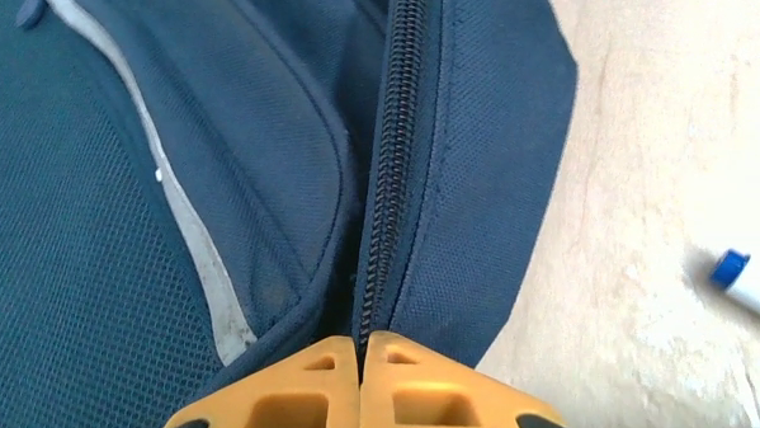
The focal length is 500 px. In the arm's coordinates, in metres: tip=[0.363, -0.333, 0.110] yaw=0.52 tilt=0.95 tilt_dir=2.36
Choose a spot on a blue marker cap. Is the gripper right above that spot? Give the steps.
Blue marker cap: pixel (730, 269)
Spot straight below the gripper: (390, 367)
Error right in the picture ≈ 0.091 m
Error up in the picture ≈ 0.031 m
Picture right, in the arm's axes = (cos(yaw), sin(yaw)) = (cos(0.52), sin(0.52)) = (0.868, 0.497)
Picture up, in the arm's axes = (-sin(yaw), cos(yaw)) = (-0.497, 0.868)
Move = error right · picture right + error up · picture up = 0.091 · (0.868, 0.497) + 0.031 · (-0.497, 0.868) = (0.064, 0.072) m
Target = tip + move = (0.363, -0.333) + (0.064, 0.072) = (0.427, -0.261) m
Length of the move = √(0.064² + 0.072²) = 0.096 m
Lined up (within 0.02 m)? 0.096 ≥ 0.02, so no
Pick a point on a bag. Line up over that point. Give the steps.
Bag: pixel (144, 193)
Spot straight below the gripper: (390, 367)
Error right in the picture ≈ -0.078 m
Error up in the picture ≈ 0.051 m
Picture right, in the arm's axes = (cos(yaw), sin(yaw)) = (cos(0.52), sin(0.52)) = (0.868, 0.497)
Picture up, in the arm's axes = (-sin(yaw), cos(yaw)) = (-0.497, 0.868)
Move = error right · picture right + error up · picture up = -0.078 · (0.868, 0.497) + 0.051 · (-0.497, 0.868) = (-0.093, 0.006) m
Target = tip + move = (0.363, -0.333) + (-0.093, 0.006) = (0.270, -0.327) m
Length of the move = √((-0.093)² + 0.006²) = 0.093 m
Lined up before the move (within 0.02 m)? 0.093 ≥ 0.02, so no
